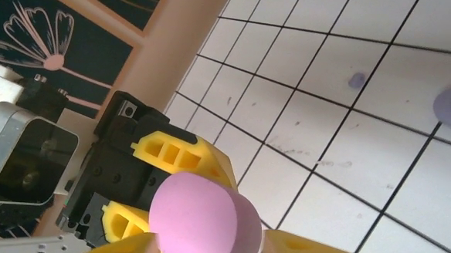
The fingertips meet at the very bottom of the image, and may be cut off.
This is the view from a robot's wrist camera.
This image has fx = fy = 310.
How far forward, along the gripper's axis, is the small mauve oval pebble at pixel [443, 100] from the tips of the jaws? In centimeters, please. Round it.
Around 23 centimeters.
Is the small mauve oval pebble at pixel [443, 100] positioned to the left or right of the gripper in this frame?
Right.
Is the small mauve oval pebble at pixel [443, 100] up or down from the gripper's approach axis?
Down.
